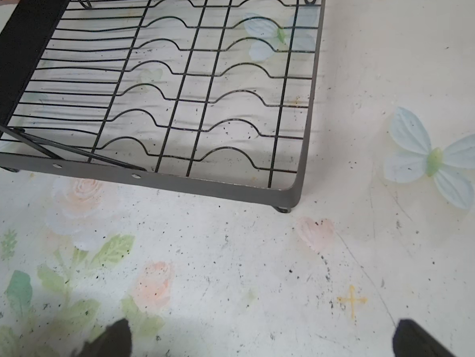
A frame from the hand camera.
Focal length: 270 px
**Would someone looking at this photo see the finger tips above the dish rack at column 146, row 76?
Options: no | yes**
no

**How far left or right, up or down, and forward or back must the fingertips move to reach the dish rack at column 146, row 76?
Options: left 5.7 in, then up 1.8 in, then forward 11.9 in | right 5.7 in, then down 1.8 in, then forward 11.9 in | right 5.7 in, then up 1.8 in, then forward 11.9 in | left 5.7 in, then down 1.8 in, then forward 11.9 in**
left 5.7 in, then up 1.8 in, then forward 11.9 in

